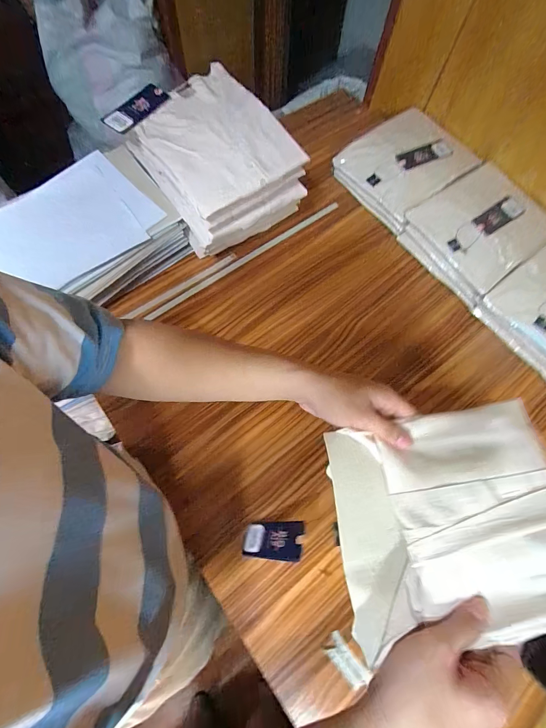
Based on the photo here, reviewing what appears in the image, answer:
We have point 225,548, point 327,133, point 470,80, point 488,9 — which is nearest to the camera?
point 225,548

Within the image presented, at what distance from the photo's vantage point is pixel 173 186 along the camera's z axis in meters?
0.535

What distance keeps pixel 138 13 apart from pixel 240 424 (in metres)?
1.376

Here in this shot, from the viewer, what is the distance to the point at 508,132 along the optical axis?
65.3 centimetres

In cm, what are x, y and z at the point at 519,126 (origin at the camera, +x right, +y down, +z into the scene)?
(49.1, -47.4, 64.0)

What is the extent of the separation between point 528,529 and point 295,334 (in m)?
0.421

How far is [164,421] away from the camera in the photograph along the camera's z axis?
0.543 m

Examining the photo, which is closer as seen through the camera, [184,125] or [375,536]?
[375,536]

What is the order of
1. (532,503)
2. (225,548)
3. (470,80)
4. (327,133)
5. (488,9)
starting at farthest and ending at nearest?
(327,133) → (470,80) → (488,9) → (225,548) → (532,503)

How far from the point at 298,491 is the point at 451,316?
1.451ft

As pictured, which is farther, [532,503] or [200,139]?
[200,139]

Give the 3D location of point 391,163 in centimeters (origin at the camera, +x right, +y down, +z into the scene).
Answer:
(24.4, -41.2, 66.0)

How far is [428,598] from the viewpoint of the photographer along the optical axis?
0.942 feet

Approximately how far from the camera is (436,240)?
61.9cm

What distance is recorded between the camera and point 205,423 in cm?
54.5

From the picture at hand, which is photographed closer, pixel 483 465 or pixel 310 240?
pixel 483 465

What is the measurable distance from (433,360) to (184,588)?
54.5cm

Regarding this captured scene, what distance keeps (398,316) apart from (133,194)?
55.1 cm

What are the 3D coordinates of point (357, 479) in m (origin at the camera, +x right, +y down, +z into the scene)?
(0.091, 0.124, 0.346)

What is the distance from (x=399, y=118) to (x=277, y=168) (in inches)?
15.86

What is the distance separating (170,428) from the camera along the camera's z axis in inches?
21.26

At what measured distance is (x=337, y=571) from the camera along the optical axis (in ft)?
1.539

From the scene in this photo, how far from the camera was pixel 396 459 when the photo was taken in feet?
1.121
